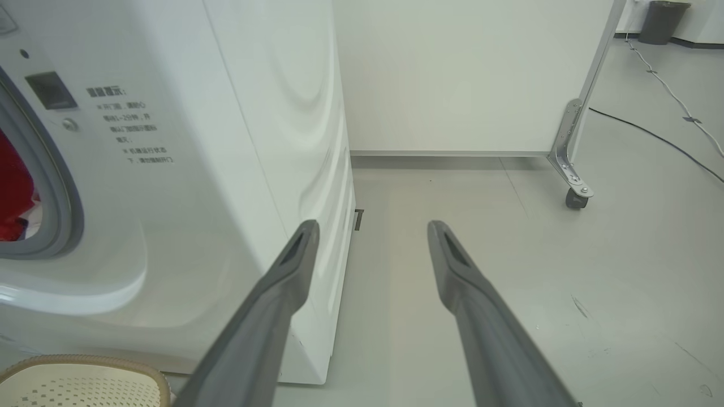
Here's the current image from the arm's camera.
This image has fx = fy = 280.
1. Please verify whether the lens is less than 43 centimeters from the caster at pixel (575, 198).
no
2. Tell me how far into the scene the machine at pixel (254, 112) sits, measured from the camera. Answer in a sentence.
The camera is 20.8 centimeters from the machine at pixel (254, 112).
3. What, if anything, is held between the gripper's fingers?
The gripper is not holding anything between its fingers.
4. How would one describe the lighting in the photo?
The scene is brightly and fairly evenly lit.
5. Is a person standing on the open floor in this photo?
No, there is not.
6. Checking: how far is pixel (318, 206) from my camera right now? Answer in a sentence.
It's 38.9 centimeters away.
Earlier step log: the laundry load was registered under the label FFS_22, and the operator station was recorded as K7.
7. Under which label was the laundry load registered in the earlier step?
The laundry load was registered under the label FFS_22.
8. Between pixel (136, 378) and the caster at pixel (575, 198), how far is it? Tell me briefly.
About 94.6 centimeters, straight-line.
